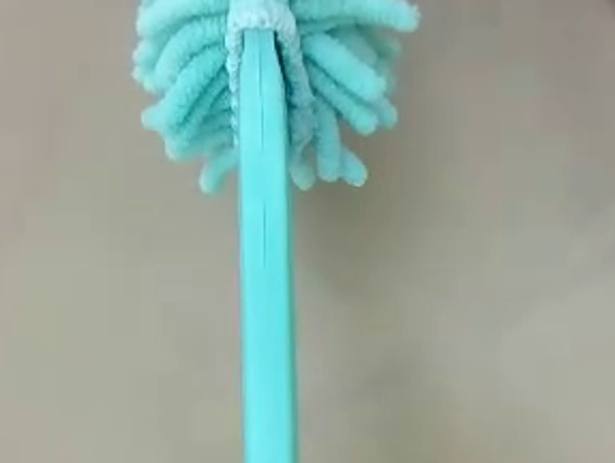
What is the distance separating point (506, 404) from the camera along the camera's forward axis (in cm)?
34.4

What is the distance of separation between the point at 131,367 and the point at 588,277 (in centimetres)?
22.6

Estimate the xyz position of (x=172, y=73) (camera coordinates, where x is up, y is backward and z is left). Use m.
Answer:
(0.034, -0.162, 0.028)

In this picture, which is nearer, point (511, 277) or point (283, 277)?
point (283, 277)

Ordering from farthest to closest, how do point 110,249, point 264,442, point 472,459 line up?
point 110,249
point 472,459
point 264,442

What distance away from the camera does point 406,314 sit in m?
0.357

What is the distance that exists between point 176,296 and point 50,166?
0.102 meters

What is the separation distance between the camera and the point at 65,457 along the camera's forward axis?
1.218 feet

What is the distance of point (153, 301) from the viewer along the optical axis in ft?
1.236

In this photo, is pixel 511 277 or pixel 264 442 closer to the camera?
pixel 264 442

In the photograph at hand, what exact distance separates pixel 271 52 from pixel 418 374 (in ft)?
0.771

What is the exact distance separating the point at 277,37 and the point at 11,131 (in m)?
0.298

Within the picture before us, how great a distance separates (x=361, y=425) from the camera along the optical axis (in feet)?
1.155

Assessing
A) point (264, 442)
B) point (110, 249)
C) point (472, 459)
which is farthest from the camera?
point (110, 249)

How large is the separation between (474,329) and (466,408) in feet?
0.120

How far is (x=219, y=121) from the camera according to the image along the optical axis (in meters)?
0.171

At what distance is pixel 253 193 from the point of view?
0.467 feet

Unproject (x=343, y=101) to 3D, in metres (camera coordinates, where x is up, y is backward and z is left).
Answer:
(0.028, -0.168, -0.008)

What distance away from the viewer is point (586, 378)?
34.0 cm

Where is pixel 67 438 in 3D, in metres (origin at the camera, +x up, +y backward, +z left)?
(-0.105, -0.373, 0.123)

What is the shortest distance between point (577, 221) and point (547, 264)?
0.083ft

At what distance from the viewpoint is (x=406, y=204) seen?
36.5cm

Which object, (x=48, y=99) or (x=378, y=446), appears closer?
(x=378, y=446)
